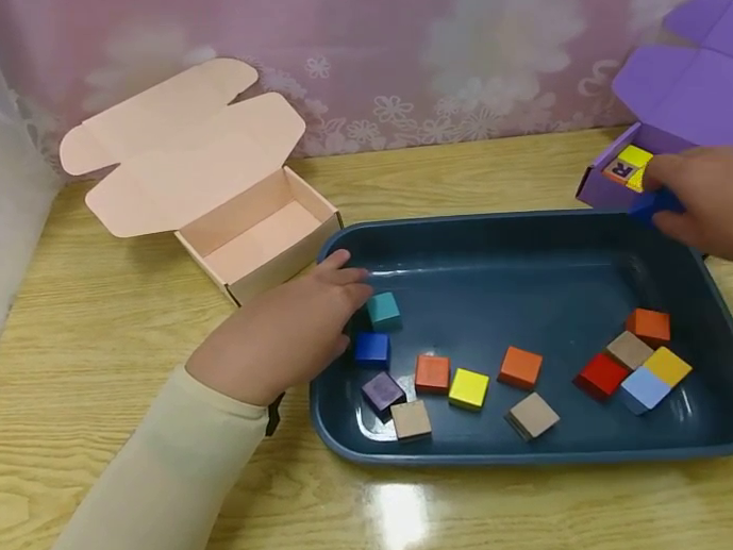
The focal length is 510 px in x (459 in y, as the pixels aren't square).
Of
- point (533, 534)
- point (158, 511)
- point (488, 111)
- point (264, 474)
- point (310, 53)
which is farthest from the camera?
point (488, 111)

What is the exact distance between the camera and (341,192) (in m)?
0.625

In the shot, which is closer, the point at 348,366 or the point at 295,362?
the point at 295,362

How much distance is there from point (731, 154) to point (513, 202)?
26.7cm

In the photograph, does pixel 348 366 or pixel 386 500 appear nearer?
pixel 386 500

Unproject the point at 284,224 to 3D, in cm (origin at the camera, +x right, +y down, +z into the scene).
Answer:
(-9.6, -6.7, 59.9)

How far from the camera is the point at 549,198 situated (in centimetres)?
59.7

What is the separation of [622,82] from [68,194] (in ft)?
2.283

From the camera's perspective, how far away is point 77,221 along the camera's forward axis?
0.629m

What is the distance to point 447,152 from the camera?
655 millimetres

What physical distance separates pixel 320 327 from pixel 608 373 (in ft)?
0.843

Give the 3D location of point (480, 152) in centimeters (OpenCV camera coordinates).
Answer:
(14.9, -17.7, 65.0)

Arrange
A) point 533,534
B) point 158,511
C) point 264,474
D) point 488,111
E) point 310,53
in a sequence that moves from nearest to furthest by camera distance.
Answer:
1. point 158,511
2. point 533,534
3. point 264,474
4. point 310,53
5. point 488,111

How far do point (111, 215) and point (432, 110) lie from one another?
15.17 inches

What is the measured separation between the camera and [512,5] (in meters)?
0.498

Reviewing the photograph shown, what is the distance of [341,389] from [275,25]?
0.414 metres

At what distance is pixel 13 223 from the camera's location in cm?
57.1

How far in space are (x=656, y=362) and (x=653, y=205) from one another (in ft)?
0.494

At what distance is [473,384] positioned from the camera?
44.5 centimetres

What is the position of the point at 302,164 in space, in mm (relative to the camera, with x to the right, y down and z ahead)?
(-84, -161, 658)

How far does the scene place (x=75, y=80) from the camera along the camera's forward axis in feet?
1.746

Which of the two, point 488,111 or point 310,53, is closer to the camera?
point 310,53

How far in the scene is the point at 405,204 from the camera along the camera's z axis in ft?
2.000
